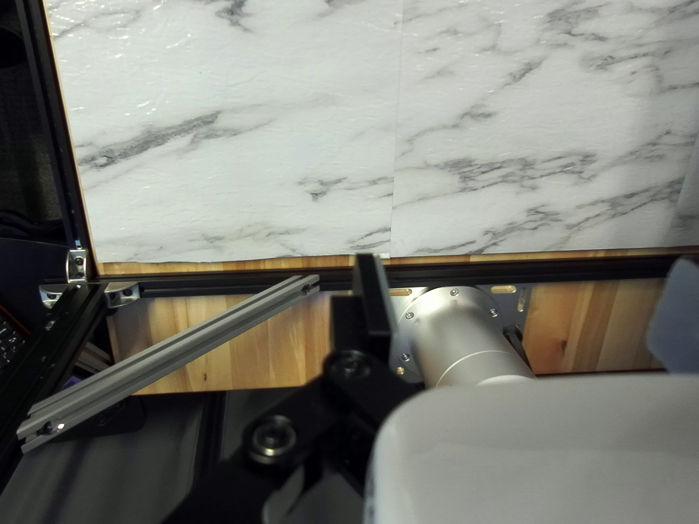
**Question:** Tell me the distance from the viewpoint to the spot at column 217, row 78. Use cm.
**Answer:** Approx. 45.5 centimetres

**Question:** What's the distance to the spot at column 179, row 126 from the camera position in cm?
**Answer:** Approx. 46.7 centimetres

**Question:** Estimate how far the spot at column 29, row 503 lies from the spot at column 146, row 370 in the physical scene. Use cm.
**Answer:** Approx. 66.4 centimetres

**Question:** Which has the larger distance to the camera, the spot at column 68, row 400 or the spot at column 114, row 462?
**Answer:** The spot at column 114, row 462

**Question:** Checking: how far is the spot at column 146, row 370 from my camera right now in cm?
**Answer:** Approx. 39.1 centimetres

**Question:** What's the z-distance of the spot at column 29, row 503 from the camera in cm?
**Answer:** Approx. 82.7 centimetres

